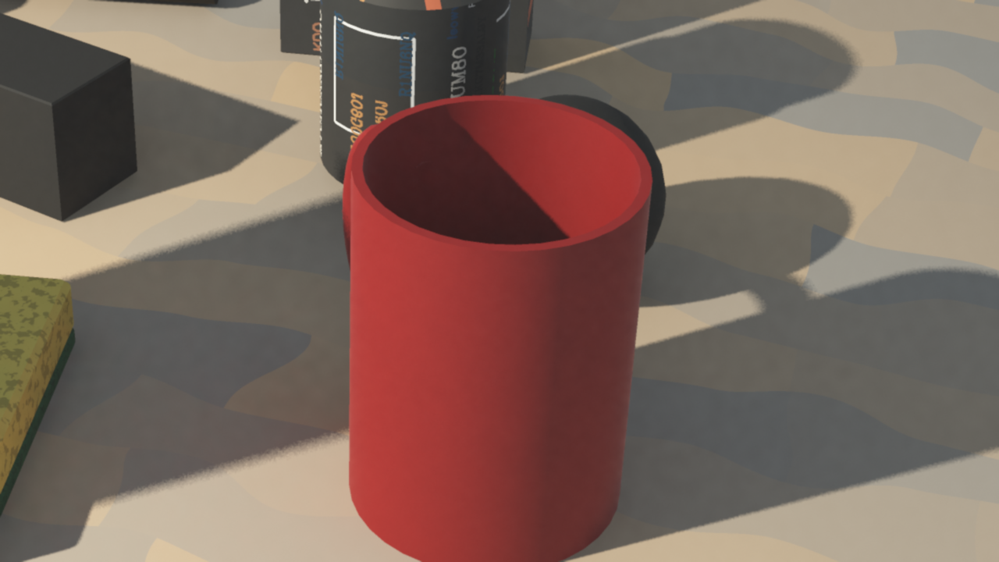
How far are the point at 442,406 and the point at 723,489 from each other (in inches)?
4.32

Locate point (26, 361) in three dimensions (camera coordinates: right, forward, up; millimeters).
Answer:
(-141, 610, -24)

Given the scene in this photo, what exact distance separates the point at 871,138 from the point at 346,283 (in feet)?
0.745

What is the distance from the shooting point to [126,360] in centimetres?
65.3

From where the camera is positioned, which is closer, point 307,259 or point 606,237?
point 606,237

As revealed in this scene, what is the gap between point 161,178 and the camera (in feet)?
2.446

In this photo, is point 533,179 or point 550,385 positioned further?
point 533,179

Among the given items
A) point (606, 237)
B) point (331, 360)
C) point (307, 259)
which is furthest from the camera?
point (307, 259)

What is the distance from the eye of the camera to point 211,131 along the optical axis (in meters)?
0.775

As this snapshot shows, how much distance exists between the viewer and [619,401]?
0.571 m

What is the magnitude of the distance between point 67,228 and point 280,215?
0.074 metres

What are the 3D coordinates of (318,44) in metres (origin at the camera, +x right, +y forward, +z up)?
(-0.073, 0.825, 0.095)

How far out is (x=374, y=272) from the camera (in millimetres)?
541

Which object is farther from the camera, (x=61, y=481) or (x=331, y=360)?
(x=331, y=360)

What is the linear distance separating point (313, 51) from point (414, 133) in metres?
0.261

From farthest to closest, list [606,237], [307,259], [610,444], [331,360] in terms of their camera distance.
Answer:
[307,259] > [331,360] > [610,444] > [606,237]

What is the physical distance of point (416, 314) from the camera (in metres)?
0.535

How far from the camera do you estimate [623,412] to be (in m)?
0.580

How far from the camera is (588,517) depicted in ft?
1.914

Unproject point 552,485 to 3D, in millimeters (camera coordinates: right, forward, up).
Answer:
(15, 565, -56)

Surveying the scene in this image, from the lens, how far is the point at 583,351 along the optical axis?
21.41 inches

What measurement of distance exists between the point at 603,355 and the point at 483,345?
0.037 m
